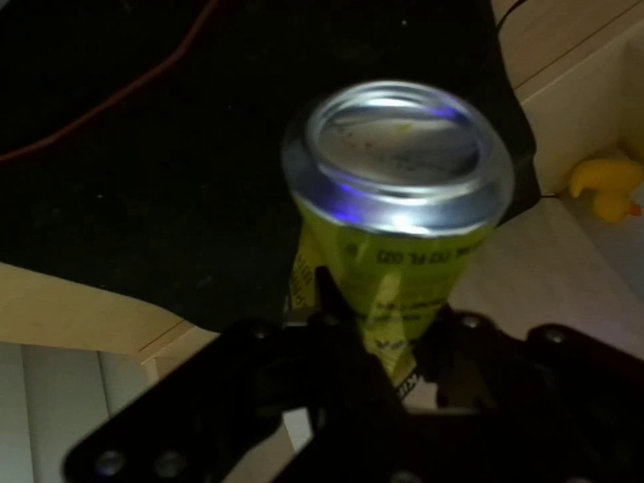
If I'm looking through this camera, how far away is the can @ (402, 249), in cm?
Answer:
I'd say 11.8 centimetres.
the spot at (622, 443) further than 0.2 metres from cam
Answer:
No
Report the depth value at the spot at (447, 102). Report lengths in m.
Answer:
0.140 metres or so.
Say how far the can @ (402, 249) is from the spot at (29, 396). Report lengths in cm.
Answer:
Straight line: 89.8 centimetres.
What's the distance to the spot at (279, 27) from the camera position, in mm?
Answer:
I'd estimate 309 millimetres.
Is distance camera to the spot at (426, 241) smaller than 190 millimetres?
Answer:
Yes
